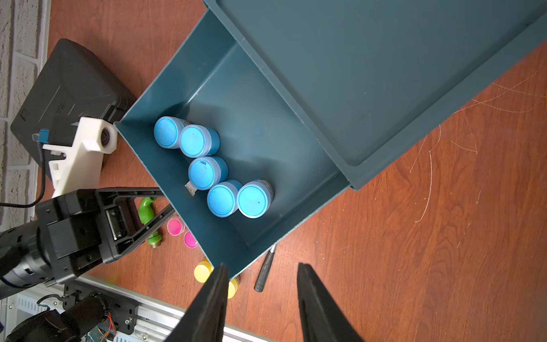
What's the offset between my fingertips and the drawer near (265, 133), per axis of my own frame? right 0.0 in, then up 0.6 in, then forward 6.7 in
